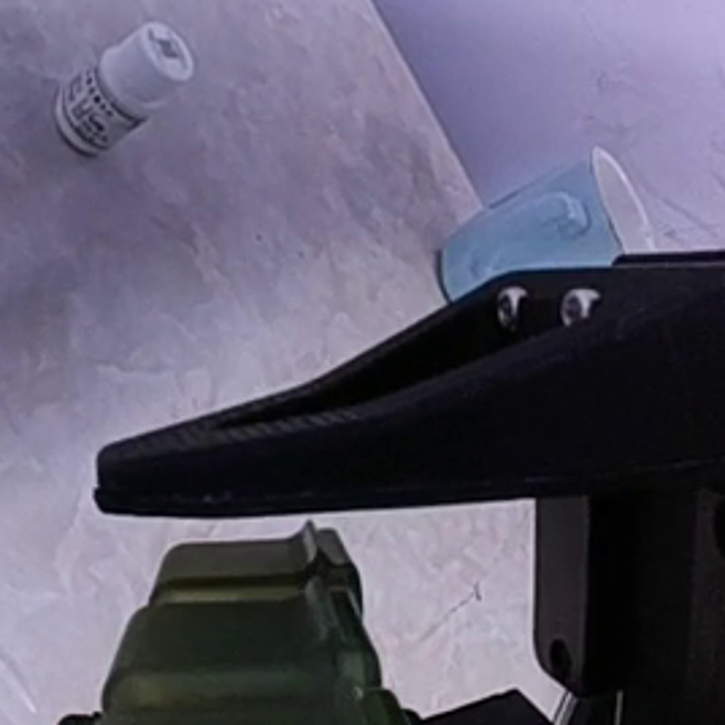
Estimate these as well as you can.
will need to grip the small white vial at column 133, row 77, how wide is it
In centimetres, please. No need to be exact.
=> Approx. 3 cm.
Which is nearer to us in this shot, the pale blue mug at column 574, row 217 or the small white vial at column 133, row 77?
=> The small white vial.
